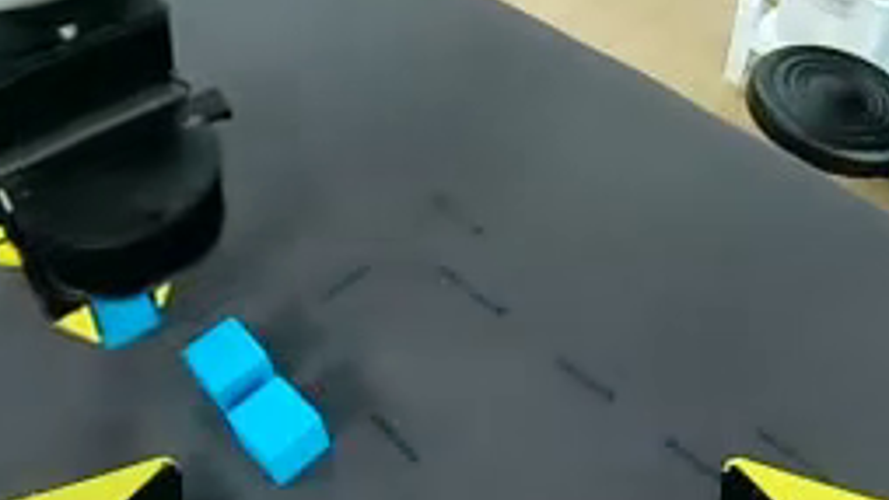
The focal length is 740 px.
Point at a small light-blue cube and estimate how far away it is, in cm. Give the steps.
Position in the image: (271, 421)
Opposite edges: (252, 397), (310, 463)
Size in the image = sqrt((310 - 252)^2 + (463 - 397)^2) = 88 px
True size: about 3.7 cm
Distance = focal length * true size / size in the image = 740 * 3.7 / 88 = 31.1 cm
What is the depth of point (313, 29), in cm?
55.6
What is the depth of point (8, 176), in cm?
19.4
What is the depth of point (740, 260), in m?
0.388
